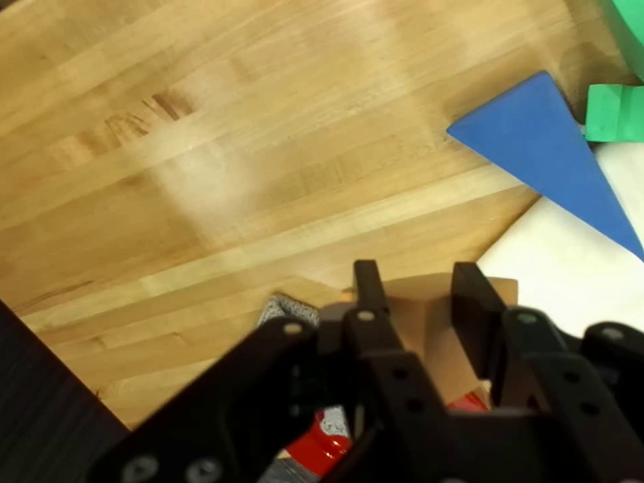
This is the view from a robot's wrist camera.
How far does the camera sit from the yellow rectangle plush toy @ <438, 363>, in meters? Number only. 0.159
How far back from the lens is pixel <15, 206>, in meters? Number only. 0.505
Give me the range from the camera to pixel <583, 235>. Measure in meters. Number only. 0.383
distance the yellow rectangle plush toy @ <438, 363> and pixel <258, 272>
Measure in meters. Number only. 0.357
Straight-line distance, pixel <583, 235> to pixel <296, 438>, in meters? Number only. 0.343
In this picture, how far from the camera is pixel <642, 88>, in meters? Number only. 0.311
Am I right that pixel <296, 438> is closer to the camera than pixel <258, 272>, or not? yes
